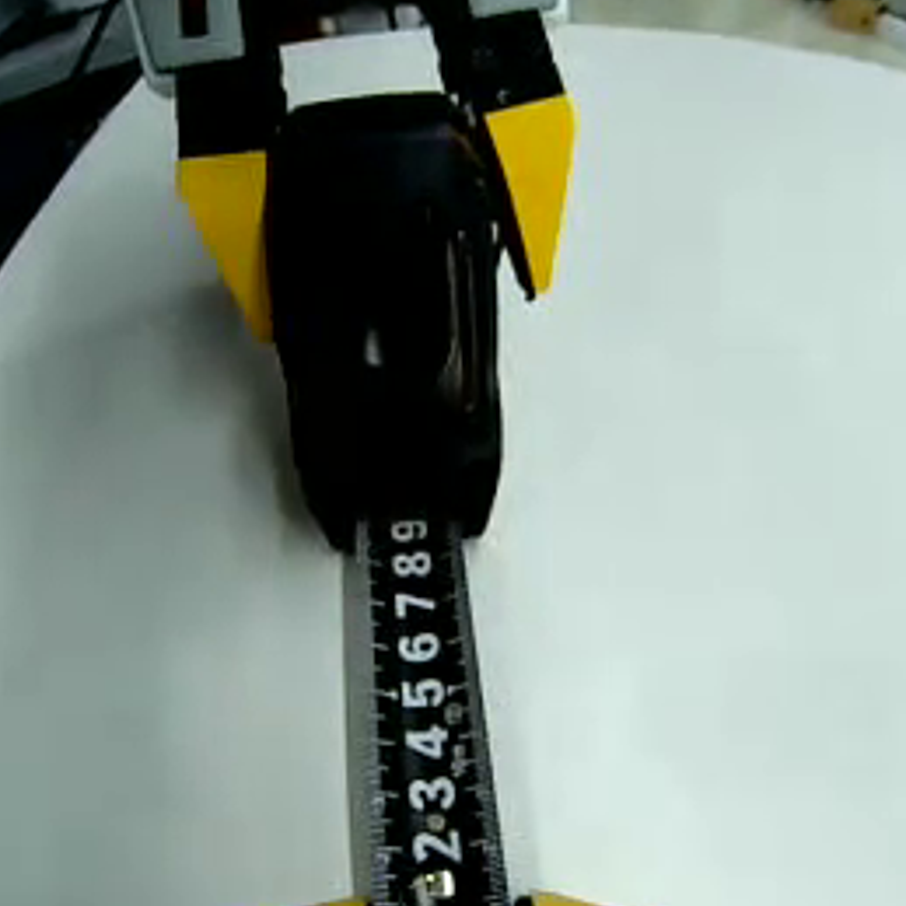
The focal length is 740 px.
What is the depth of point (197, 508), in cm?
18.3
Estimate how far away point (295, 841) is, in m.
0.133
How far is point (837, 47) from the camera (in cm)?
234.1
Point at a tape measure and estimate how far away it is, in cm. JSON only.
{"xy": [428, 834], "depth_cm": 12.0}
